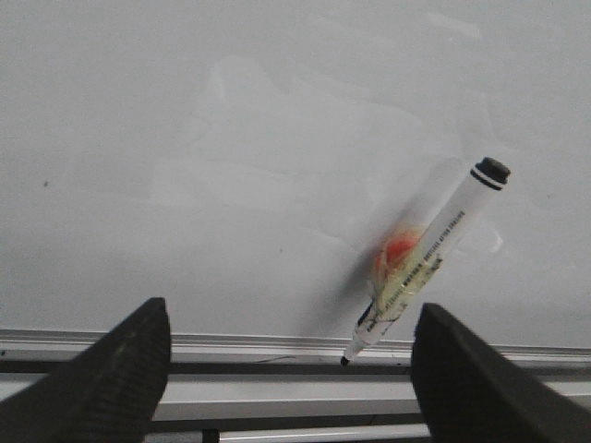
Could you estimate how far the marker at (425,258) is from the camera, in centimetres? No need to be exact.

21 cm.

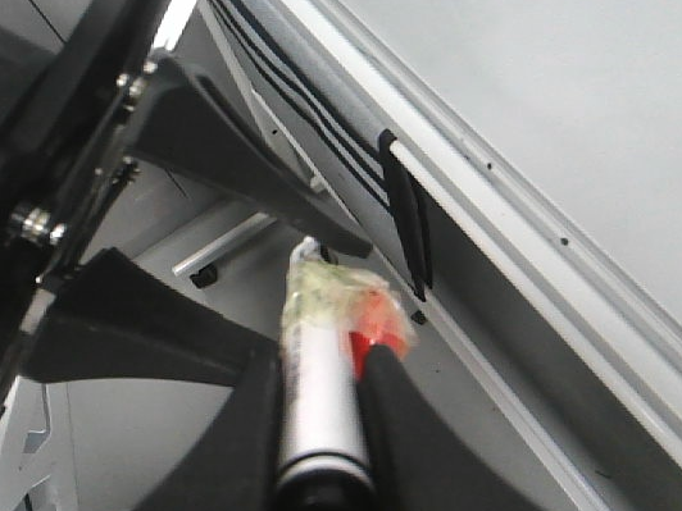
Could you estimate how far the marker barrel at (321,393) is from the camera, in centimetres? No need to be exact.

10 cm.

